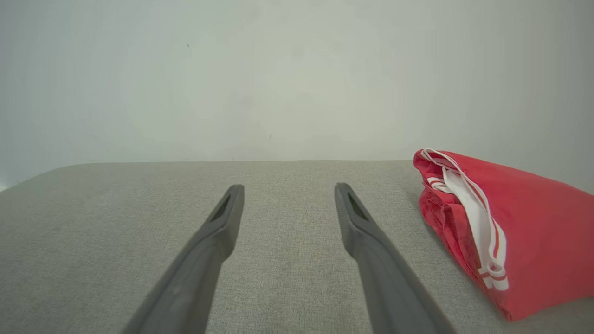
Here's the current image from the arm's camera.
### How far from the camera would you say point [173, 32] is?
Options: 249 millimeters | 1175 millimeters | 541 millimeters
541 millimeters

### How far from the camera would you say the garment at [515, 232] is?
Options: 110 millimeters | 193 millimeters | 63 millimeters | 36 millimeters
193 millimeters

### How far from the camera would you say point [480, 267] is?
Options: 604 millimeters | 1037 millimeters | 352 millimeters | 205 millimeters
205 millimeters

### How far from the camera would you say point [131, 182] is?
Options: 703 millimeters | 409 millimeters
409 millimeters

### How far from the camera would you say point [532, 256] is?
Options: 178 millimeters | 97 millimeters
178 millimeters

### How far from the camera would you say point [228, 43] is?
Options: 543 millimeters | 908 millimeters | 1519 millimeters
543 millimeters

